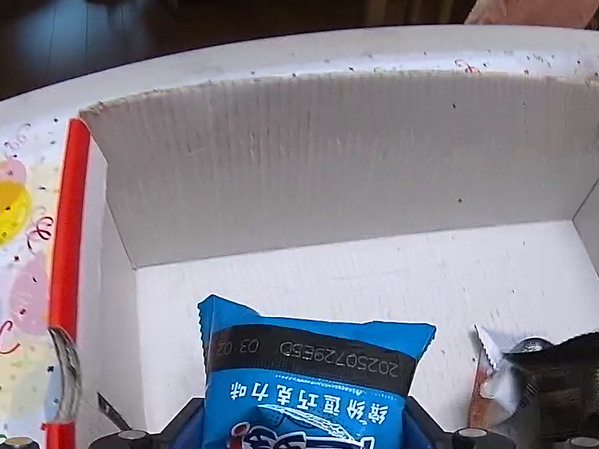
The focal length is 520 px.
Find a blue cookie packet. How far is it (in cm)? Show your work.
Pixel: (294, 391)
Opposite edges: (205, 394), (401, 422)
Apparent span = sqrt((401 - 205)^2 + (422 - 394)^2) = 198 px
Real span ≈ 5.2 cm
Distance = focal length * real span / apparent span = 520 * 5.2 / 198 = 13.7 cm
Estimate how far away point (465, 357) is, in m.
0.25
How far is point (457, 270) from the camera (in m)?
0.28
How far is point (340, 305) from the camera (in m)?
0.26
